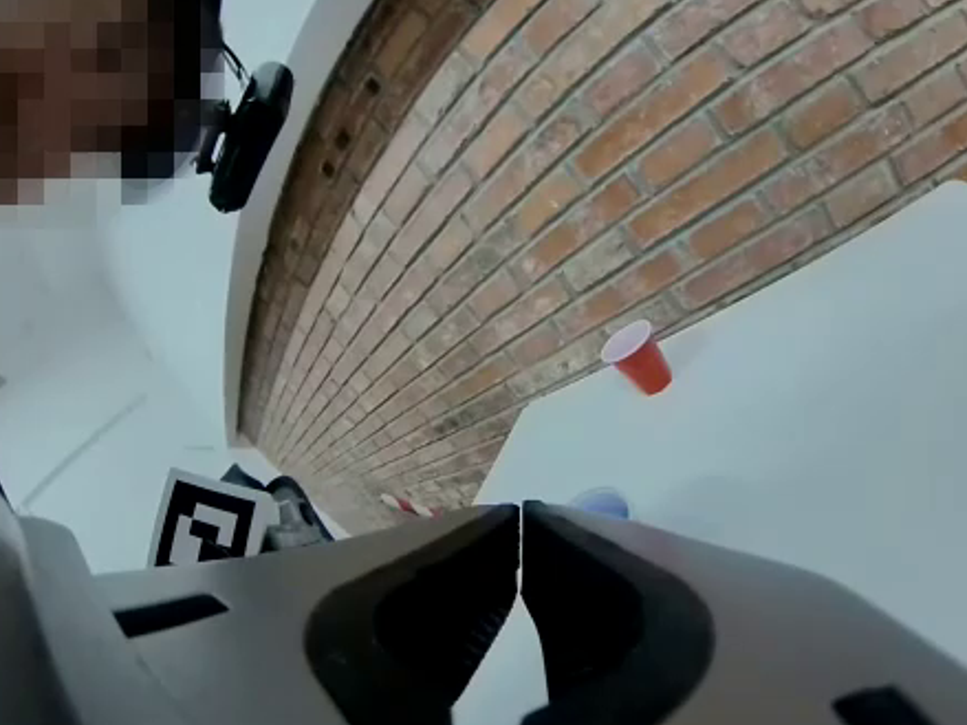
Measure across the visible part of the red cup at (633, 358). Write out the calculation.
Physical span ≈ 9.0 cm
Opposite edges: (620, 331), (651, 392)
Span in the image = sqrt((651 - 620)^2 + (392 - 331)^2) = 68 px
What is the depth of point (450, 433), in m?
0.880
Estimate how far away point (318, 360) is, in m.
0.957
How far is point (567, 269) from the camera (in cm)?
52.2
